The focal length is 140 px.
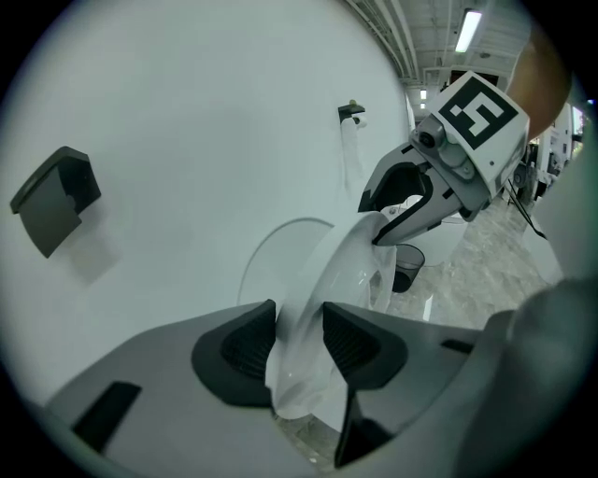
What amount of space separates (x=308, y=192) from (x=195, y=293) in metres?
0.551

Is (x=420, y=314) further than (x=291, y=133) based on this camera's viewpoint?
Yes

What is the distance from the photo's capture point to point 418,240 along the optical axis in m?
0.828

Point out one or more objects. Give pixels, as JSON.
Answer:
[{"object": "white ring", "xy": [335, 272]}]

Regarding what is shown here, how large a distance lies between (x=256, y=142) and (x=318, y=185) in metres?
0.330

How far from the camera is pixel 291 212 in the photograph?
21.11 inches

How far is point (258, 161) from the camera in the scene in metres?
0.390

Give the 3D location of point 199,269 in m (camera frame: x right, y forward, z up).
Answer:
(-0.279, 0.342, -0.092)

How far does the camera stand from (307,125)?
481 mm

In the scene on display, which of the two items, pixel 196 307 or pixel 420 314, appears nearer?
pixel 196 307

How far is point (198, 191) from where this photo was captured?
0.298m

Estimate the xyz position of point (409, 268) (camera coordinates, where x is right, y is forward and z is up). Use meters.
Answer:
(0.693, 0.732, -0.198)

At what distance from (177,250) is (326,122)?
2.529 feet

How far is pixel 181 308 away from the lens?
316mm

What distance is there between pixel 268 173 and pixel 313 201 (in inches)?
10.04

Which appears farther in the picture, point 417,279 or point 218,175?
point 417,279

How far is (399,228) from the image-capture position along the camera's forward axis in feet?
0.403

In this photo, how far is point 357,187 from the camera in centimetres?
91.1
